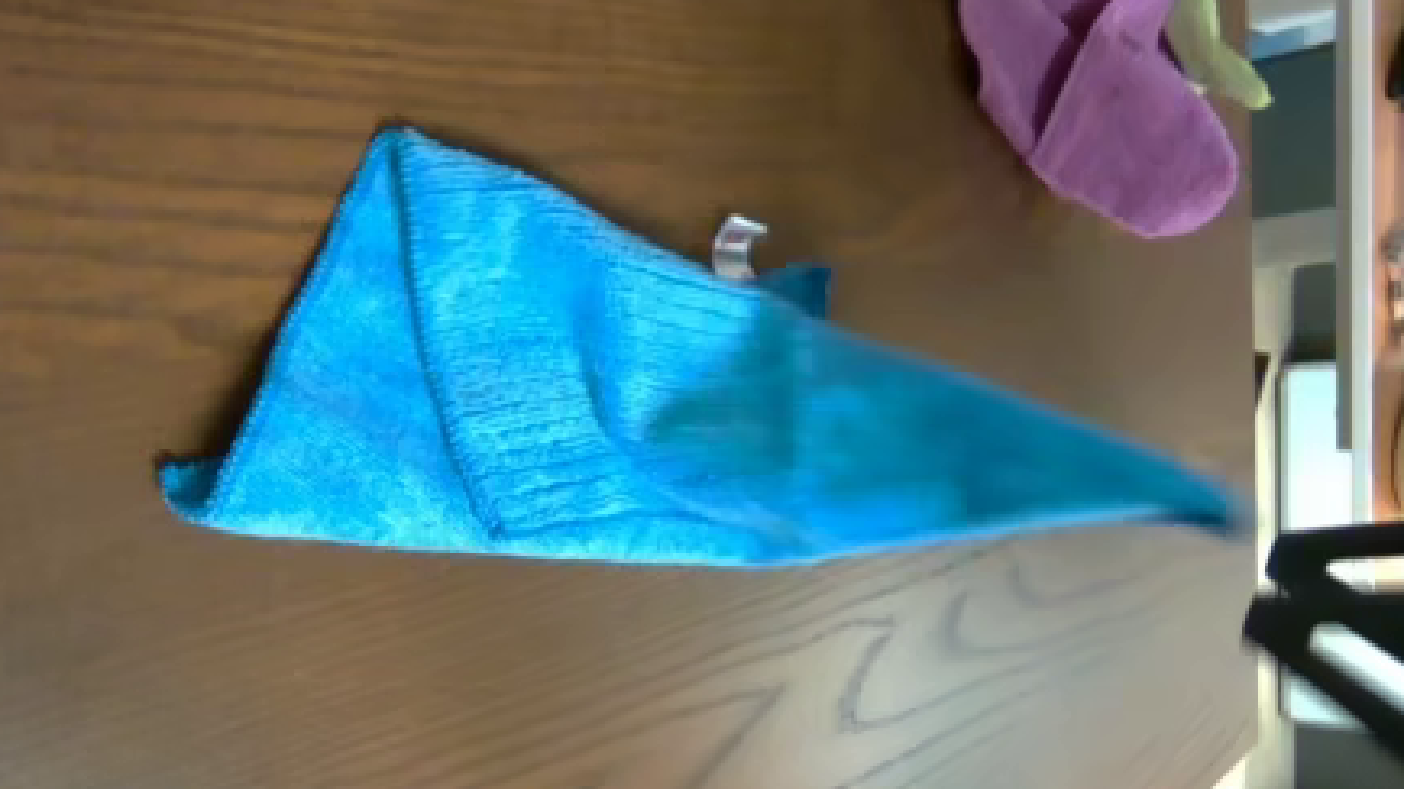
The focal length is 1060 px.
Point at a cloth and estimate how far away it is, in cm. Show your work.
Location: (1091, 101)
Opposite edges: (993, 120), (1173, 67)
Apparent span = sqrt((1173 - 993)^2 + (120 - 67)^2) = 188 px
Real span ≈ 10.0 cm
Distance = focal length * real span / apparent span = 1060 * 10.0 / 188 = 56.4 cm
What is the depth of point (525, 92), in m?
0.37
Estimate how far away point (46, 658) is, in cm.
27.9
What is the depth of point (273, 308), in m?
0.31
